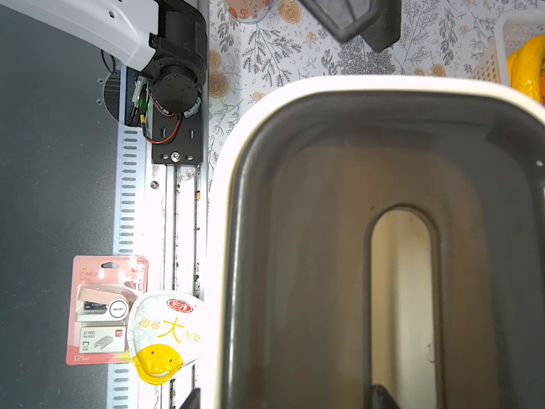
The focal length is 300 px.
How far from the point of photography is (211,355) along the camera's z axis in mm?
83

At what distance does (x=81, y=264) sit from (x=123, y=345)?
12.0cm

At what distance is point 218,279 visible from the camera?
8.7 cm

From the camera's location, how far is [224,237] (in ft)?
0.290

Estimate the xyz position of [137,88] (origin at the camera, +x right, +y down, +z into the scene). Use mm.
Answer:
(-200, -159, 475)

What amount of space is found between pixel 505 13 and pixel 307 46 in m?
0.308

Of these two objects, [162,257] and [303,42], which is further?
[303,42]

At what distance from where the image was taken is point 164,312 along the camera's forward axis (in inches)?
13.28

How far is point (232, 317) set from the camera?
0.086m

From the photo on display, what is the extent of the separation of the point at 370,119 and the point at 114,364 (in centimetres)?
45.7

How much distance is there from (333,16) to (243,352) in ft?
0.326

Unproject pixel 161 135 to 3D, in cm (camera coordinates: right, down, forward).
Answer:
(-16.2, -9.3, 46.3)

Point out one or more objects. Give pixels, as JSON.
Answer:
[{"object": "top tissue box", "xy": [315, 264]}]

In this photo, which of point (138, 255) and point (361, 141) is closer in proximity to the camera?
point (361, 141)

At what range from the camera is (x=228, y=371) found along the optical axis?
0.082 meters

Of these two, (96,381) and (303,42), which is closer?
(96,381)

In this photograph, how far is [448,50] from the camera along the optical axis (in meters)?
0.582

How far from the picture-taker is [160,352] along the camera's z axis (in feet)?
1.079
